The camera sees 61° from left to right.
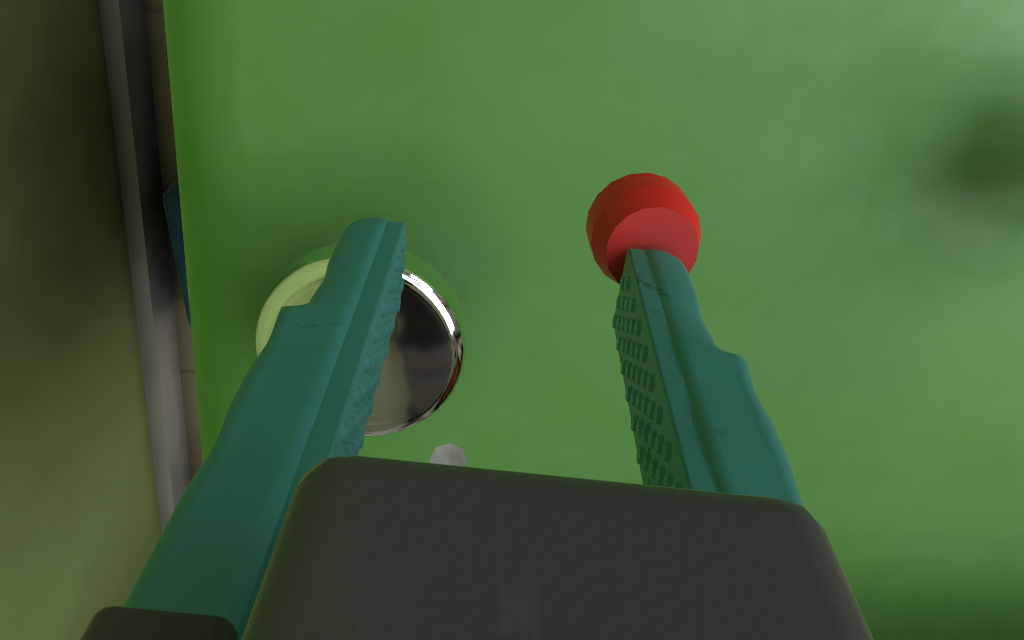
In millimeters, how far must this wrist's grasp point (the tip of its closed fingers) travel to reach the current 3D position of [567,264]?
121

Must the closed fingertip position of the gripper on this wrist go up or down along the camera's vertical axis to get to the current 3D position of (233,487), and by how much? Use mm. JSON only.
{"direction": "down", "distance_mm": 27}

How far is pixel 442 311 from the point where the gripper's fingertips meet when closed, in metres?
0.066

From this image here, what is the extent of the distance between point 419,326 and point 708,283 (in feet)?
0.364

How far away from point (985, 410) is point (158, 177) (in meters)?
0.969

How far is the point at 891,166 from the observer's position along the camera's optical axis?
0.910 feet

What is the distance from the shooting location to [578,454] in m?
0.325

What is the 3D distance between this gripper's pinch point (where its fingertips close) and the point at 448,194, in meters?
0.111

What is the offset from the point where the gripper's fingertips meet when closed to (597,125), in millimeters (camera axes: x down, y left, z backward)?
(-51, -26, -97)

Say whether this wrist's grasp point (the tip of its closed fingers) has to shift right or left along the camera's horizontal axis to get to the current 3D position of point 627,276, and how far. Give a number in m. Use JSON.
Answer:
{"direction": "right", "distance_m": 0.021}

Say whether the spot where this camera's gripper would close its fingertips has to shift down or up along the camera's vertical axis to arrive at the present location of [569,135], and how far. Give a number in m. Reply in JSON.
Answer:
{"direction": "up", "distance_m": 0.048}

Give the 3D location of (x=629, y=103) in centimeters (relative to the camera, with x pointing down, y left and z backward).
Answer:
(-6.6, -3.6, -26.3)

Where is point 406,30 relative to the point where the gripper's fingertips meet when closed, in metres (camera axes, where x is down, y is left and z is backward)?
(-0.075, 0.031, -0.081)

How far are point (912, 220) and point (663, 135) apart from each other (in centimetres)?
9.1

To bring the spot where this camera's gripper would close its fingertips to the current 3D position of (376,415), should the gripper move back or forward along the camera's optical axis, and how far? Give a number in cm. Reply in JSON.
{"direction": "forward", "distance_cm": 7.7}

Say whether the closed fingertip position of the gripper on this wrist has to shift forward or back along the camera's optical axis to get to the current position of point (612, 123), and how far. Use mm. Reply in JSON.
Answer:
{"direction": "forward", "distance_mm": 97}

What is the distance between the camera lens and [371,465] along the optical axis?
0.050 m

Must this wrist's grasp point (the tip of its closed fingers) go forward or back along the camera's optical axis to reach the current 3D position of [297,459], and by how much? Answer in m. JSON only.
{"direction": "back", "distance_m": 0.070}

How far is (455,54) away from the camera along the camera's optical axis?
253mm

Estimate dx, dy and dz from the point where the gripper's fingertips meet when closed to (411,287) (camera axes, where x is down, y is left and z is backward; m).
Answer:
(0.001, 0.027, -0.059)
